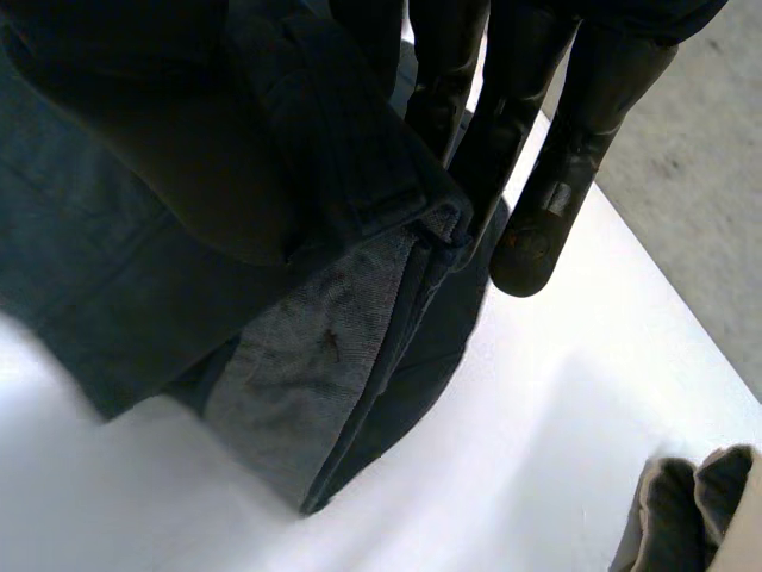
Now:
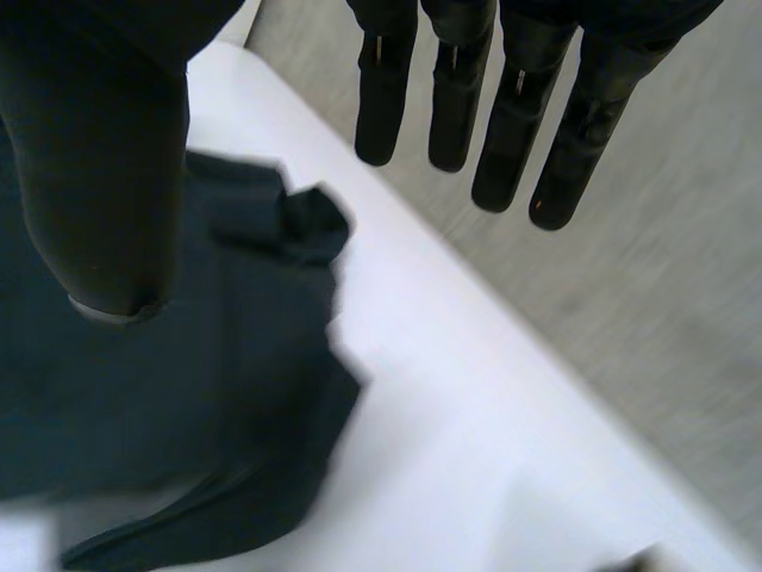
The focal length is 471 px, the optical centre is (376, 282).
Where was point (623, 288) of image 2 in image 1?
[745, 150]
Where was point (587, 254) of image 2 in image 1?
[707, 101]
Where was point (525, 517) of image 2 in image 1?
[580, 392]
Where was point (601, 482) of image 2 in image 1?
[668, 371]
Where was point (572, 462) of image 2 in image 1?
[637, 345]
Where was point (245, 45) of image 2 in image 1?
out of view
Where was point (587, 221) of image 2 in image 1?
[720, 53]
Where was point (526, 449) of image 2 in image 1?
[589, 321]
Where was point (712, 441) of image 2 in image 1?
out of view
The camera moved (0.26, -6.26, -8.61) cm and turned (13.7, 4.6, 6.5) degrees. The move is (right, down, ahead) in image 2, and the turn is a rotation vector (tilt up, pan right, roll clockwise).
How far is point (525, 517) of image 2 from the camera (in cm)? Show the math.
In image 1: (580, 392)
Lens distortion: small
Without the rotation = (580, 392) rotated by (-13.7, -4.6, -6.5) degrees = (569, 490)
Shift in x = 569 − 525 = 44 px
Pixels from centre = 569 − 376 = 193 px
Depth = (focal length × move right − pixels from centre × move ahead) / shift = (471 × 0.26 − 193 × (-8.61)) / 44 = (122.46 − (-1661.73)) / 44 = 1784.19 / 44 = 40.5 cm
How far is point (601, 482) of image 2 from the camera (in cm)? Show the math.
In image 1: (668, 371)
Lens distortion: small
Without the rotation = (668, 371) rotated by (-13.7, -4.6, -6.5) degrees = (650, 454)
Shift in x = 650 − 601 = 49 px
Pixels from centre = 650 − 376 = 274 px
Depth = (focal length × move right − pixels from centre × move ahead) / shift = (471 × 0.26 − 274 × (-8.61)) / 49 = (122.46 − (-2359.14)) / 49 = 2481.6 / 49 = 50.6 cm
